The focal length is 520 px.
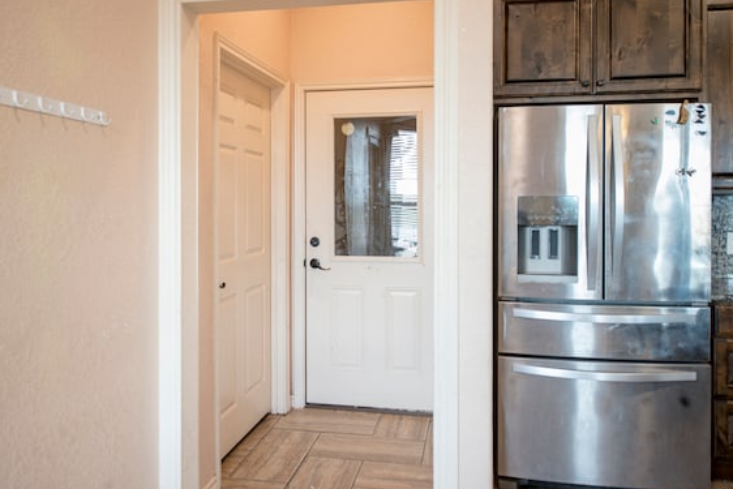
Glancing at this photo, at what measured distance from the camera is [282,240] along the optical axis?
3225 mm

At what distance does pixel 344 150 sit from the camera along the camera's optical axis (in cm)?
331

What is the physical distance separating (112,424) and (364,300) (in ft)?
5.89

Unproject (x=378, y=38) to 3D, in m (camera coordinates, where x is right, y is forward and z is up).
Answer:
(0.08, 3.19, 1.29)

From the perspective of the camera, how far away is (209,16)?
227 cm

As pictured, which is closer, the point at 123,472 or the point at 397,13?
the point at 123,472

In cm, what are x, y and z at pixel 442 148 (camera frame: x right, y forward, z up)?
(27, 183, 34)

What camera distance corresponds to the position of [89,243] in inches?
63.4

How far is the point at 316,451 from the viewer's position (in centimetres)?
280

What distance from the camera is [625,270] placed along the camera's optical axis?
225 centimetres

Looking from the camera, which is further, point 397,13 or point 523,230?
point 397,13

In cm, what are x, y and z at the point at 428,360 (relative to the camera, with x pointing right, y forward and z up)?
(39, 326, -73)

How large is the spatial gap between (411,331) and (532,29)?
186 centimetres

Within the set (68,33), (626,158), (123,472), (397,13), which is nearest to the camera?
(68,33)

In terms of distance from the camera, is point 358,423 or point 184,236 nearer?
point 184,236

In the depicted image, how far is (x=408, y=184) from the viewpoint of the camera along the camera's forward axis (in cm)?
326

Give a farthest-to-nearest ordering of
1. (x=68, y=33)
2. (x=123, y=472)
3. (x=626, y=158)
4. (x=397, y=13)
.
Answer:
(x=397, y=13), (x=626, y=158), (x=123, y=472), (x=68, y=33)

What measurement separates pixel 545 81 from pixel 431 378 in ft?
6.21

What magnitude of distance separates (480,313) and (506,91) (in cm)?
110

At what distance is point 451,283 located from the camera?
185 cm

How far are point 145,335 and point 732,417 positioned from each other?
255cm

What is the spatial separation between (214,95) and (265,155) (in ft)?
2.81

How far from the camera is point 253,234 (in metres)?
3.00
